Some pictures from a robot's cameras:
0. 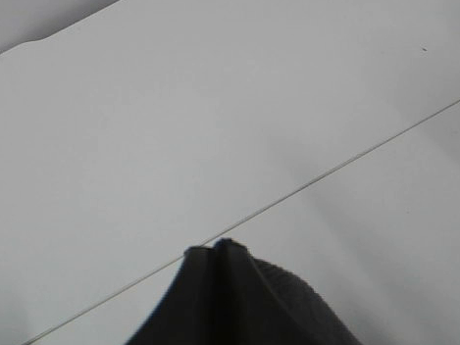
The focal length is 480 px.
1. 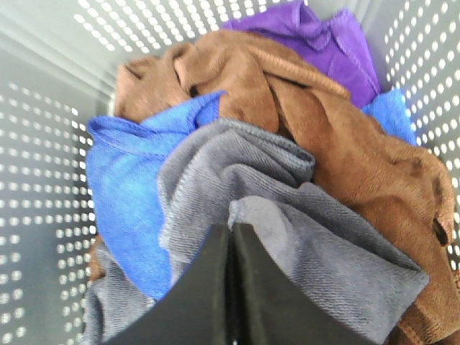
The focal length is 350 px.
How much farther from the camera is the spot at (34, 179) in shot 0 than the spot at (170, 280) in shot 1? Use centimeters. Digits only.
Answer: 47.2
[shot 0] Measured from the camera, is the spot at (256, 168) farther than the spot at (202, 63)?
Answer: No.
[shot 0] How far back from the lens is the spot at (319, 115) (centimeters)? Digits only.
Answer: 64.1
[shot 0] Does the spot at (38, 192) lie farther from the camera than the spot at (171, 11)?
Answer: No.
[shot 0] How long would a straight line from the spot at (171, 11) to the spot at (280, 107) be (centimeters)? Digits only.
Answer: 33.3
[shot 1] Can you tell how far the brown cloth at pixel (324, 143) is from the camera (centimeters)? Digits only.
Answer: 22.6
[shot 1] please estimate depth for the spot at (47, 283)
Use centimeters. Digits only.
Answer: 22.7
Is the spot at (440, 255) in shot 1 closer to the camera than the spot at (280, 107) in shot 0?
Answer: Yes.
